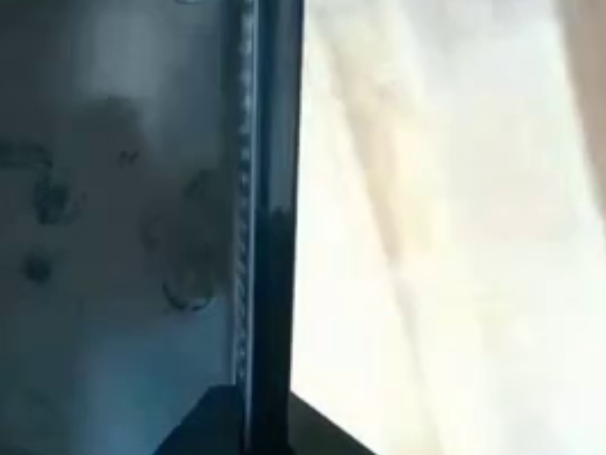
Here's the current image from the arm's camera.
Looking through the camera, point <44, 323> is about 16.5 centimetres away.
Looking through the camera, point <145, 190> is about 15.7 centimetres away.
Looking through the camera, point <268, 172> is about 7.8 centimetres away.
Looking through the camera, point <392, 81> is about 25.7 centimetres away.
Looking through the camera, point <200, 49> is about 15.2 centimetres away.
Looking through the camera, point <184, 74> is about 15.3 centimetres away.
